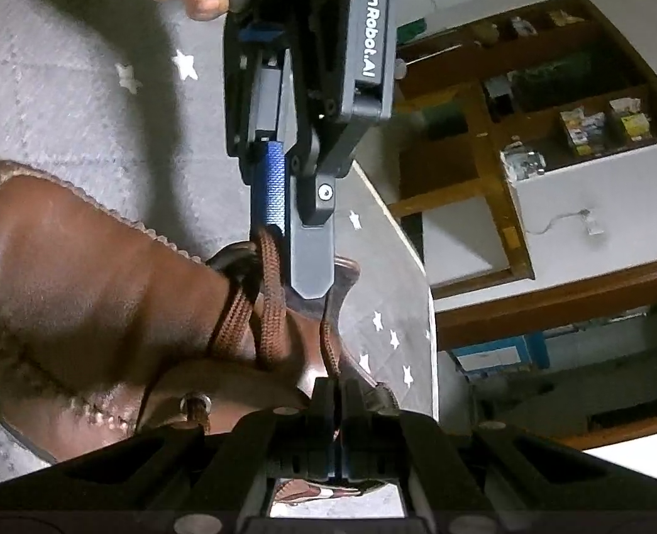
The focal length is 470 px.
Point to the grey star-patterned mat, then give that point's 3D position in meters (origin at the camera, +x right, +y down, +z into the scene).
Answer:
(19, 61), at (-0.125, -0.084, 0.146)

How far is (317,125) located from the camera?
141 mm

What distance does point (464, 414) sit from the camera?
11.158ft

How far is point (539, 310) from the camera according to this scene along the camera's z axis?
2210 mm

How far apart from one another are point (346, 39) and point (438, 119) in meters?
4.153

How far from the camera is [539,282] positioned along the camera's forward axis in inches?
88.81

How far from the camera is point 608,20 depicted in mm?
3120

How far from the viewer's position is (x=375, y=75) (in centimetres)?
12.3

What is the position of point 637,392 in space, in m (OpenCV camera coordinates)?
(2.806, 1.128, 3.461)

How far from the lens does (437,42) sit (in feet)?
13.100

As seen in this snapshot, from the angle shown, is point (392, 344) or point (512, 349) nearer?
point (392, 344)

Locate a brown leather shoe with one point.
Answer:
(70,282)

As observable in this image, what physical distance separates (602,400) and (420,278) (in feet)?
13.227

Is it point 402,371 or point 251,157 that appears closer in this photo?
point 251,157

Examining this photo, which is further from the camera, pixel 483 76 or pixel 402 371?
pixel 483 76

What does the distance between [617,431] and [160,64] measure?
209.9 cm

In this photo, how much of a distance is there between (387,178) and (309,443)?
2.931 metres

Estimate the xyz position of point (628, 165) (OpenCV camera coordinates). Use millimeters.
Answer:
(1783, -616, 2325)

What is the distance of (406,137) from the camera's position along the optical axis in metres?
3.685
